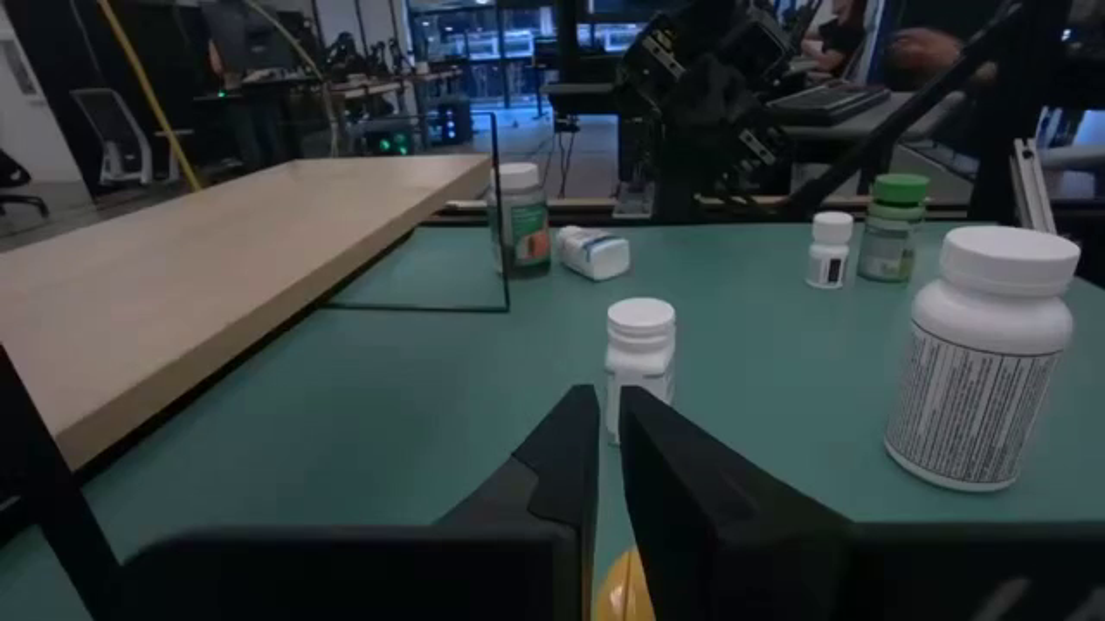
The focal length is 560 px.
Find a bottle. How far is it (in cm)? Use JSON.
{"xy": [991, 316], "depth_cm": 25.2}
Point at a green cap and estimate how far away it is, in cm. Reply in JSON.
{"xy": [900, 188], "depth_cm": 50.0}
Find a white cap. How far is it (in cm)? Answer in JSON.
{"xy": [998, 259], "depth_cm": 24.4}
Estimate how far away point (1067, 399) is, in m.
0.357
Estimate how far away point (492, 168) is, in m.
0.494
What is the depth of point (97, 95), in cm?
415.2
